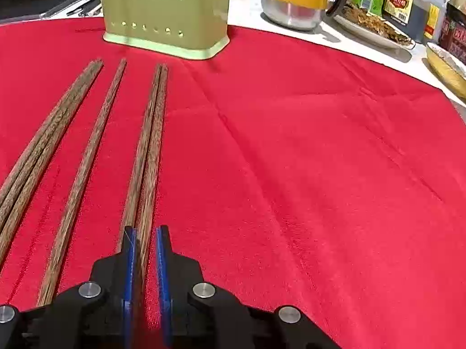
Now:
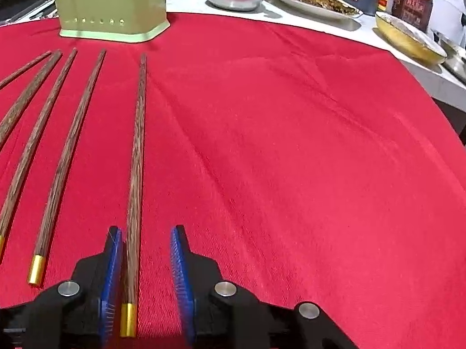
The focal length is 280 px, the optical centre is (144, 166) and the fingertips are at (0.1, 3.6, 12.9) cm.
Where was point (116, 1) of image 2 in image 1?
[176, 9]
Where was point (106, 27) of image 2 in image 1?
[160, 37]
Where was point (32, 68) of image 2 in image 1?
[74, 76]
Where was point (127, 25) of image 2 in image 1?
[187, 39]
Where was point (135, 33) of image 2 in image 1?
[194, 48]
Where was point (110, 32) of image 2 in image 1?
[164, 43]
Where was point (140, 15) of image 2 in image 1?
[203, 28]
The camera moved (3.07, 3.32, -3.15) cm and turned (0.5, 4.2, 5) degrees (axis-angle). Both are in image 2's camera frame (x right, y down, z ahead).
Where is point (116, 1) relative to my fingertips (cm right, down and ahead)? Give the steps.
Match in image 1: (176, 9)
Lens distortion: too large to triangulate
Depth ≈ 26.9 cm
Right of the camera ≈ -3.1 cm
Down from the camera ≈ -18.3 cm
Offset = (right, down, depth) - fingertips = (-3.1, -18.3, 26.9) - (0.1, 3.6, 12.9) = (-3.2, -21.9, 14.0) cm
Would the fingertips close on that exact spot? no
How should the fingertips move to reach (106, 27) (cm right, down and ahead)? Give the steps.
Match in image 1: (160, 37)
Lens distortion: too large to triangulate
Depth ≈ 30.0 cm
Right of the camera ≈ -4.5 cm
Down from the camera ≈ -16.5 cm
Offset = (right, down, depth) - fingertips = (-4.5, -16.5, 30.0) - (0.1, 3.6, 12.9) = (-4.6, -20.1, 17.1) cm
Would the fingertips close on that exact spot? no
